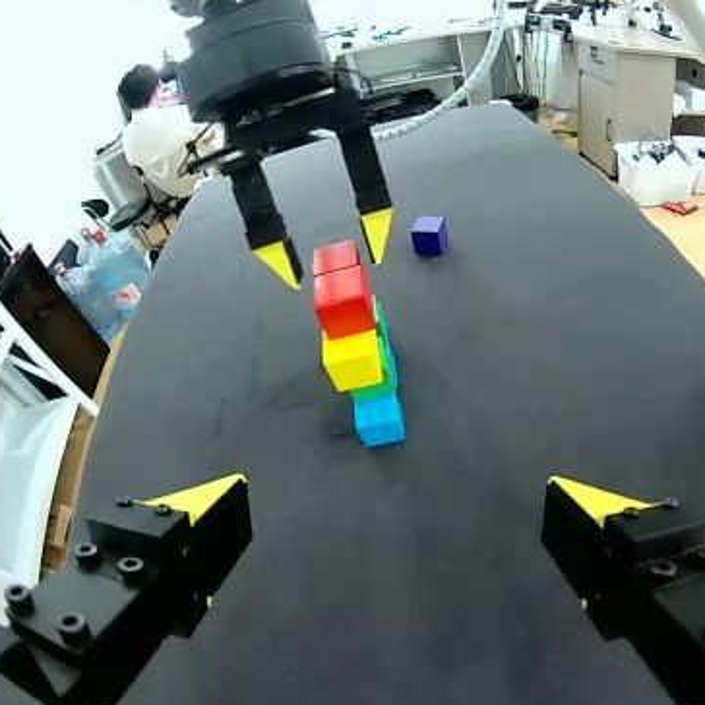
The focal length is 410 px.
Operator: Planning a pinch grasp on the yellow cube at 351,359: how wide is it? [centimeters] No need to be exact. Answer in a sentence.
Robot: A gripper closing on the yellow cube at 351,359 needs an opening of about 3 centimetres.
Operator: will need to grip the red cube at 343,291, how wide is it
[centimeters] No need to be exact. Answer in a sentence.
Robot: Side to side, the width of the red cube at 343,291 is about 3 centimetres.
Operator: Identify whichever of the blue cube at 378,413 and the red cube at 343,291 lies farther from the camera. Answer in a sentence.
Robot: As for the blue cube at 378,413 and the red cube at 343,291, the farther away is the blue cube.
